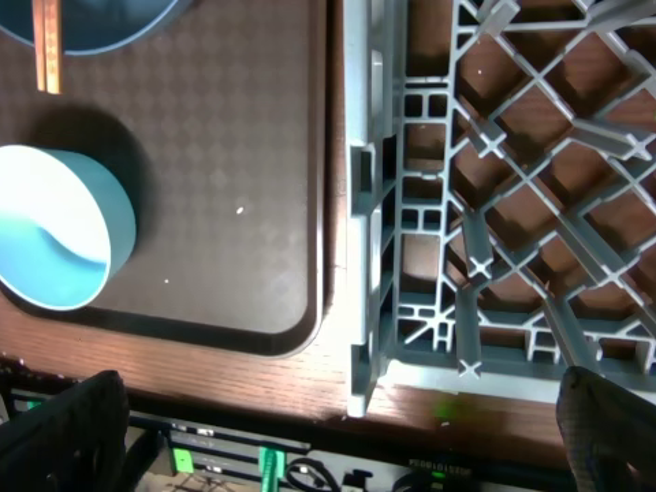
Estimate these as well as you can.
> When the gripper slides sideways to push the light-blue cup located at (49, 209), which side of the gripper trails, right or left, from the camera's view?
right
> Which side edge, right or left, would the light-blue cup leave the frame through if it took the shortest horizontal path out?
left
